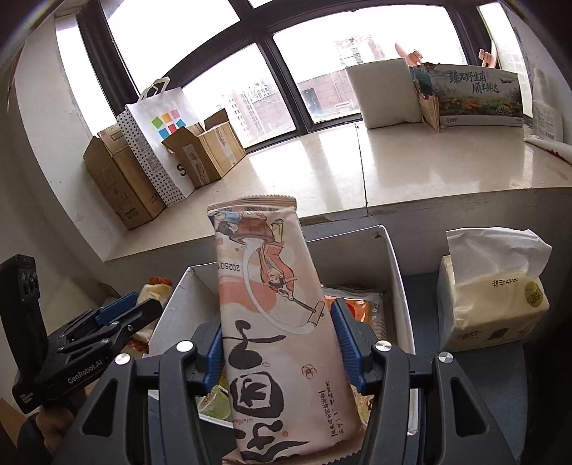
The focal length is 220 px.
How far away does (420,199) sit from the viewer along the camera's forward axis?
215 millimetres

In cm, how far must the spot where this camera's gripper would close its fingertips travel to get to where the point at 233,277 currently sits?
4.0

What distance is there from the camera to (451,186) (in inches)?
8.08

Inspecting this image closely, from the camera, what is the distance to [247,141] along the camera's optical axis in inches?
31.69

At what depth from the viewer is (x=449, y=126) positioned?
340 millimetres

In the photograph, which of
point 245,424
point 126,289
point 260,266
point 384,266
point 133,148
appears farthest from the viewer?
point 126,289

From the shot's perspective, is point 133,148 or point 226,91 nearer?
point 133,148

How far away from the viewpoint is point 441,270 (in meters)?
0.212

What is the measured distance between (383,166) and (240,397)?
1.141 feet

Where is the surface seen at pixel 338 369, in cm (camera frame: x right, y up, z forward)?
(2.4, -5.2, 8.1)

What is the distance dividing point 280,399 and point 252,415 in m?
0.012

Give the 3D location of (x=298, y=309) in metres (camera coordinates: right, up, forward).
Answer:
(0.008, -0.029, 0.098)

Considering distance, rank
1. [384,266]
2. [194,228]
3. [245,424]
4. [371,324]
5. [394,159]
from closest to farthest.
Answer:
1. [245,424]
2. [371,324]
3. [384,266]
4. [394,159]
5. [194,228]

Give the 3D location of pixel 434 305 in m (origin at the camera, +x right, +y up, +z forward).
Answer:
(0.206, -0.078, 0.238)

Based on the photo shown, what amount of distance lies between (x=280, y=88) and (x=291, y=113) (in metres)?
0.102

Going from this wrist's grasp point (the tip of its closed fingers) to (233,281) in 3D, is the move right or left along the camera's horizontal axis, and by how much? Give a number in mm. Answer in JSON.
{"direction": "left", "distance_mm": 25}

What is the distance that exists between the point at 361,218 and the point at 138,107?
0.740 m

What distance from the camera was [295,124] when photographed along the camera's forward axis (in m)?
0.701

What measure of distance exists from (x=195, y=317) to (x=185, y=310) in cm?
2.2

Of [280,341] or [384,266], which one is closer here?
[280,341]

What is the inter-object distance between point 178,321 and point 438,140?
55.5 cm

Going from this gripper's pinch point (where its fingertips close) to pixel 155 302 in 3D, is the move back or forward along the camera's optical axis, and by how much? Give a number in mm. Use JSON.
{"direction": "forward", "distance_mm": 32}

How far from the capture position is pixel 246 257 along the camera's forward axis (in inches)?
4.58

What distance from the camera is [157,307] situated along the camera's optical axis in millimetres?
162

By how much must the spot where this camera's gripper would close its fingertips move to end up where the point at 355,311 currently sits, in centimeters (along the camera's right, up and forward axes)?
(7.7, -3.0, 8.8)

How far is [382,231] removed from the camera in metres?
0.221

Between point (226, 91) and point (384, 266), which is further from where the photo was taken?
point (226, 91)
